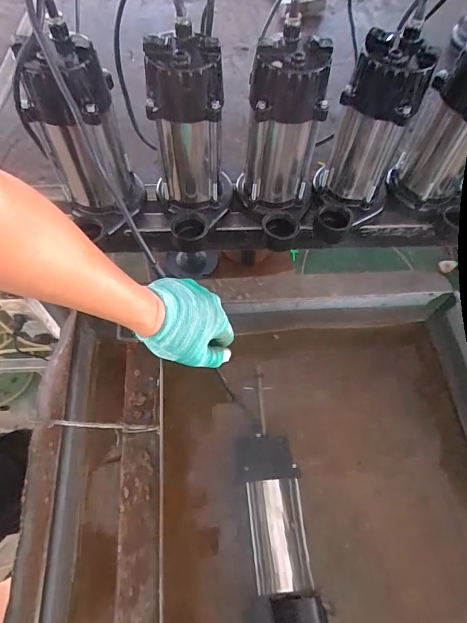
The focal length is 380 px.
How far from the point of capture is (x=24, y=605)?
367mm

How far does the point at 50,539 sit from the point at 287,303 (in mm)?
397

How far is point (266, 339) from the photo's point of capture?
64.0 centimetres

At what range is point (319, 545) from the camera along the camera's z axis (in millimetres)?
536

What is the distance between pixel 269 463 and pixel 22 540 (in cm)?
31.6

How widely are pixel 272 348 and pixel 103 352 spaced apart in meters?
0.288

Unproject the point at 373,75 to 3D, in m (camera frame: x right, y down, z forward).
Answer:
(0.161, -0.273, 0.439)

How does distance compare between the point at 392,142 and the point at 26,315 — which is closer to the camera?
the point at 392,142

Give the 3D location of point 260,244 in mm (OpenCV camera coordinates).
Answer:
(45, -110, 625)

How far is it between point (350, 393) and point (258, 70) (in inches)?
19.80

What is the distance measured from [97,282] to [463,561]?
0.593 m

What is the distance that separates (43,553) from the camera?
0.386 metres

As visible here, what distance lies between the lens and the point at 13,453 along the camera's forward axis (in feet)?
1.917

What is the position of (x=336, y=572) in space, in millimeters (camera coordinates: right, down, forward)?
(142, 358, 523)

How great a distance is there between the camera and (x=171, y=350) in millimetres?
435

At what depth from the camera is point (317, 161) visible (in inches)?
27.36

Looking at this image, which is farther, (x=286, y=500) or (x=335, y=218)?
(x=335, y=218)

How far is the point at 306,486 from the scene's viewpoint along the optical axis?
1.907 ft

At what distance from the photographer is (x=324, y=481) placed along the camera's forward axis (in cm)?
59.3

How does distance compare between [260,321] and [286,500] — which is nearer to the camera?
[286,500]

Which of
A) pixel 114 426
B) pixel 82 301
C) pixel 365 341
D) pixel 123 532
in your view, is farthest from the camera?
pixel 365 341

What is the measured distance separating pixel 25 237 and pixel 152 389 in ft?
0.809

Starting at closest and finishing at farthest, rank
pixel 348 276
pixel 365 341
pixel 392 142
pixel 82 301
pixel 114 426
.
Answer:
pixel 82 301 < pixel 114 426 < pixel 392 142 < pixel 348 276 < pixel 365 341
